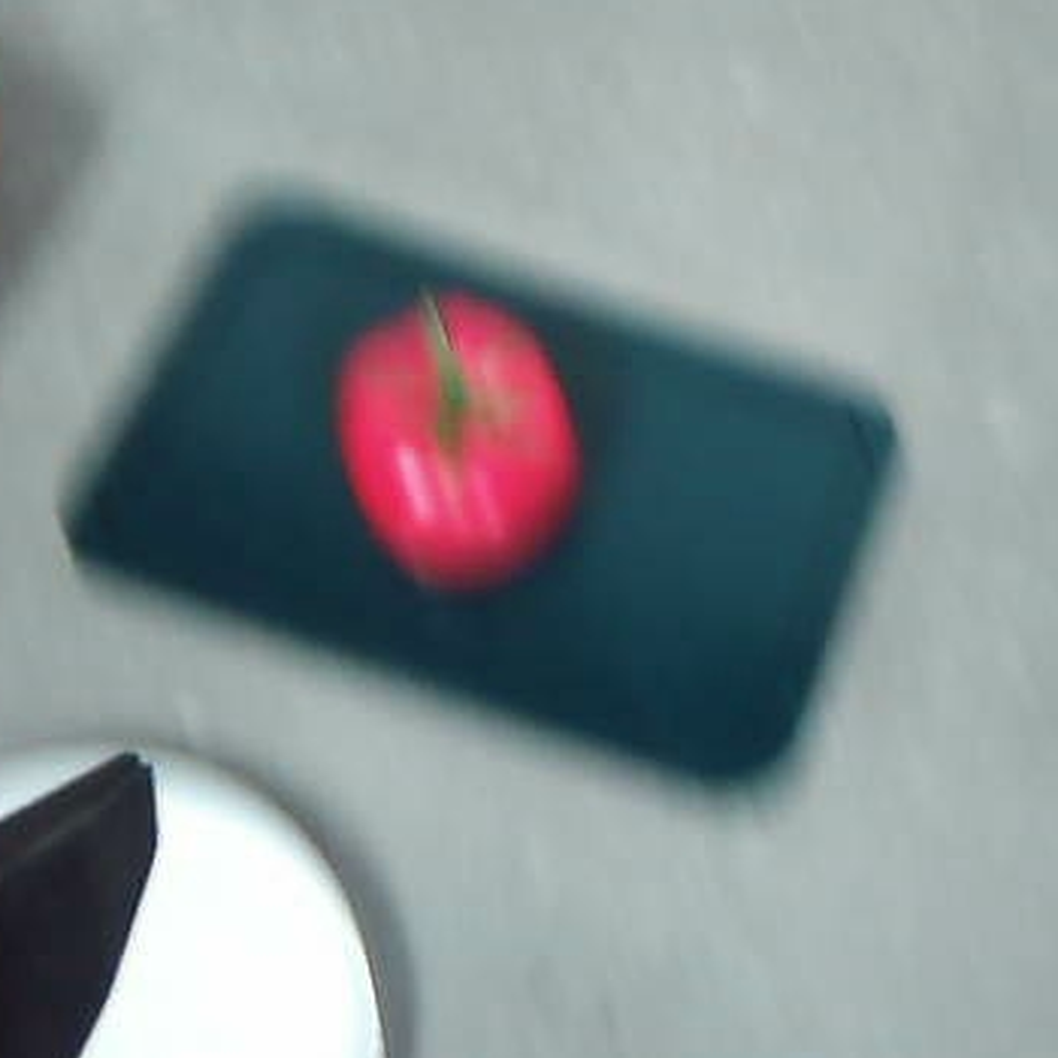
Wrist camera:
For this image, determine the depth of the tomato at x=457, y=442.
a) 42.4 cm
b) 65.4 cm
a

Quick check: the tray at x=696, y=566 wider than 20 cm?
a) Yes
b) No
b

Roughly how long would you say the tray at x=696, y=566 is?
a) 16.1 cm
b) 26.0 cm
b

